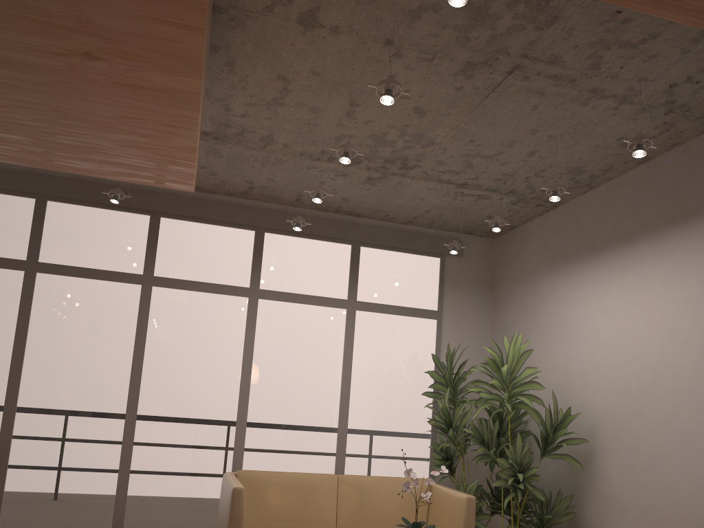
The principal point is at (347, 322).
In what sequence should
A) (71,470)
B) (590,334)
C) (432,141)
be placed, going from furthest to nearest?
(71,470) > (590,334) > (432,141)

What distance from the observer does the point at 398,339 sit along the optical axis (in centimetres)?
643

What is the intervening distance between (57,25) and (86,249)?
386 cm

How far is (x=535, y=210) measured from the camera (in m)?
5.89

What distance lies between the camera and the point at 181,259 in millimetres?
5932

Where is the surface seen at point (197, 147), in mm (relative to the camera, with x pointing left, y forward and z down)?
(782, 3168, -916)

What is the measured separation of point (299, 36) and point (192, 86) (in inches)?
45.9

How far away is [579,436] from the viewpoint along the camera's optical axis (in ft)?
16.6

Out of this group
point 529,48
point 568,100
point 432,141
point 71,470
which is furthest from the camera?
point 71,470

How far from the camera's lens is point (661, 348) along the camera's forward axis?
14.1 ft

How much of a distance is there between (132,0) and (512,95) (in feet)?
8.48

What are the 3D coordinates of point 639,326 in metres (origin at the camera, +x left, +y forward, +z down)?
(-2.18, 4.54, 0.02)

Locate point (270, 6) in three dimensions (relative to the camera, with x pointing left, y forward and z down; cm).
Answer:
(40, 316, -165)

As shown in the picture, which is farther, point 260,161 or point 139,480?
point 139,480

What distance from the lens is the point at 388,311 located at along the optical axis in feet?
21.1

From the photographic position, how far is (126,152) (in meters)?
3.22

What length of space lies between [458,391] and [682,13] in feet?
14.3

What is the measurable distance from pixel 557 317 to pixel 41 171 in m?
4.98

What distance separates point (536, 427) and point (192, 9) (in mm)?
4787

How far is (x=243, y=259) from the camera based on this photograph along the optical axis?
609 centimetres

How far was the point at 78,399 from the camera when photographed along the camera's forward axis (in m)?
5.54

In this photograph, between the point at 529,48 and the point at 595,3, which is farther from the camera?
the point at 529,48

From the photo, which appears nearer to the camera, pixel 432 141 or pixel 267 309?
pixel 432 141
